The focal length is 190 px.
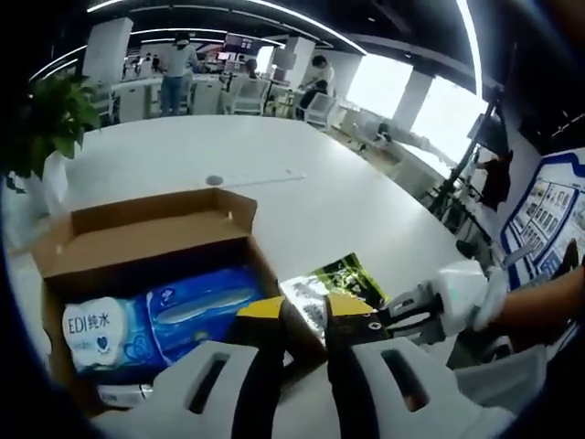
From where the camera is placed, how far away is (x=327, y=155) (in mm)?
747

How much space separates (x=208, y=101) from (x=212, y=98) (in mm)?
70

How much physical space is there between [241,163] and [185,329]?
44.6 cm

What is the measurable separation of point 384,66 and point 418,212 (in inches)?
213.01

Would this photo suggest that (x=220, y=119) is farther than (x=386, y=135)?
No

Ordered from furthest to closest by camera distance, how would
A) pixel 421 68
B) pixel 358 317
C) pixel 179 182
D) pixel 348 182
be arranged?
pixel 421 68 → pixel 348 182 → pixel 179 182 → pixel 358 317

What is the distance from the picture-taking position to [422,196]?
2089mm

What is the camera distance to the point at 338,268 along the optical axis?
1.053 feet

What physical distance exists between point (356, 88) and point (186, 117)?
17.915 ft

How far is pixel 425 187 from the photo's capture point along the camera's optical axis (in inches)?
79.21

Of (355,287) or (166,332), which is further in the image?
(355,287)

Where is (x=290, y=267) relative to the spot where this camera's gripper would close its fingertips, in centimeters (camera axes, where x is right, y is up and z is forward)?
(-1.4, -3.7, 17.3)

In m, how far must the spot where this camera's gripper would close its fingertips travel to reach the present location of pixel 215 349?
0.074

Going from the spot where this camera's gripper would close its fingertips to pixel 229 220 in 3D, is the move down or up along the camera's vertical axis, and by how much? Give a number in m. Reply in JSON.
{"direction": "up", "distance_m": 0.038}

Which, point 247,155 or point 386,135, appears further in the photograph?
point 386,135

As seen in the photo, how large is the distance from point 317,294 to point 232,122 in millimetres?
789

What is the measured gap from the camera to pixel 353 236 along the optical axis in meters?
0.404

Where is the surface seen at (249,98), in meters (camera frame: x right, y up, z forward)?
(-0.729, 1.627, 2.376)

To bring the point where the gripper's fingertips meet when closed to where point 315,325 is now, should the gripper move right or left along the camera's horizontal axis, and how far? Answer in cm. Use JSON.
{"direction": "right", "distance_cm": 2.3}

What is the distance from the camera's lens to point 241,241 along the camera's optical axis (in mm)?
207

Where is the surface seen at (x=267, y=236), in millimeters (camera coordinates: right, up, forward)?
(-58, -43, 334)

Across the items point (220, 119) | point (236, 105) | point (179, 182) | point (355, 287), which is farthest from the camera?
point (236, 105)

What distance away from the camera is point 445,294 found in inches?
5.08

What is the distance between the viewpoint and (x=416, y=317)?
10.77 inches

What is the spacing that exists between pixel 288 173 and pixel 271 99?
12.235 ft

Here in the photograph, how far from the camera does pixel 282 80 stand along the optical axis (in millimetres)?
3257

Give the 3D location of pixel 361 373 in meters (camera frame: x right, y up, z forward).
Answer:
(0.019, -0.050, 0.042)
